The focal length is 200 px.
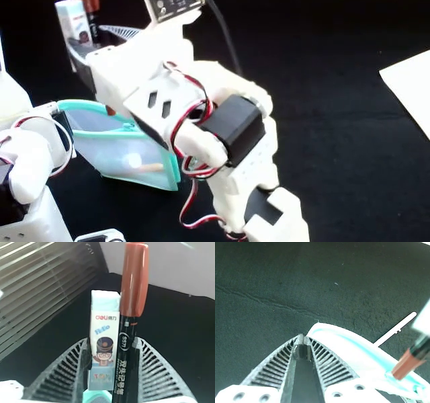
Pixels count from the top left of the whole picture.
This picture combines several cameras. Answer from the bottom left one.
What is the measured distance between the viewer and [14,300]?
2.193 feet

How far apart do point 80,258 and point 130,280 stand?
2.357 feet

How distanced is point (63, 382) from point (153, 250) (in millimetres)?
580

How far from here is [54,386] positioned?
0.307ft

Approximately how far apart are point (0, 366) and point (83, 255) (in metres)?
0.490

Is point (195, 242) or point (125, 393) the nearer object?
point (125, 393)

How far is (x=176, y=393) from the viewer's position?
8.7cm

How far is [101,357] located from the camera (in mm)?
133

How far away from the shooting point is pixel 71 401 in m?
0.088

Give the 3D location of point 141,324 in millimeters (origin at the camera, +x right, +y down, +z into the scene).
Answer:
(99, 5, 593)

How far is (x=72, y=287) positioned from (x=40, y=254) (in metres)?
0.182

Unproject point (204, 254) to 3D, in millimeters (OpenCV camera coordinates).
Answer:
(241, -170, 488)

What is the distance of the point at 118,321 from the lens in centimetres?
12.6

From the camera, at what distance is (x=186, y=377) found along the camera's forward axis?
1.419ft

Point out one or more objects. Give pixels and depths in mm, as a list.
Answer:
- marker (133,278): 115 mm

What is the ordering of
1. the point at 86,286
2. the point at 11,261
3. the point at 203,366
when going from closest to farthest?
the point at 203,366 < the point at 11,261 < the point at 86,286

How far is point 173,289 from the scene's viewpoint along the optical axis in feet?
2.146

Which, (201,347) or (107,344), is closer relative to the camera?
(107,344)
